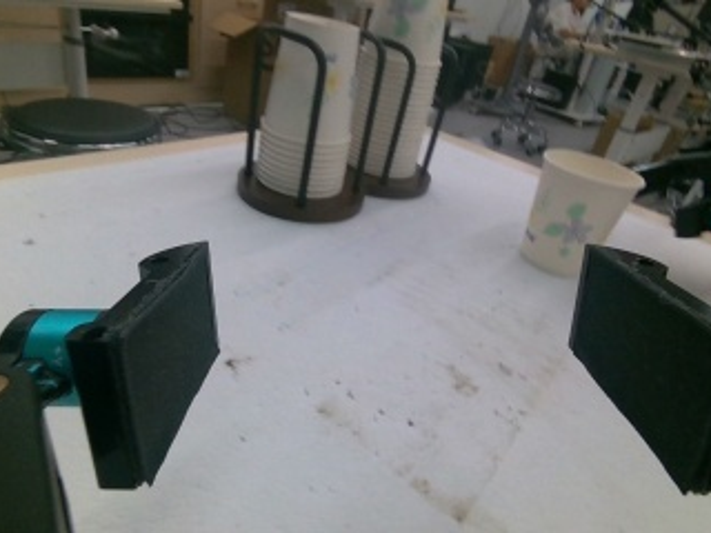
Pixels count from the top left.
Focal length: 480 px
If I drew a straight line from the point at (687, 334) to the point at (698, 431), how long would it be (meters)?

0.014 meters

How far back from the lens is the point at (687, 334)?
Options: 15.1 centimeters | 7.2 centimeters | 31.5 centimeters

7.2 centimeters

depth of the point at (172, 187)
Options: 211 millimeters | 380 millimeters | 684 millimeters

380 millimeters

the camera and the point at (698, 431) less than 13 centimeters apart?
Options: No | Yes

Yes

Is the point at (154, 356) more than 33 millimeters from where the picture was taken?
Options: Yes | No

Yes

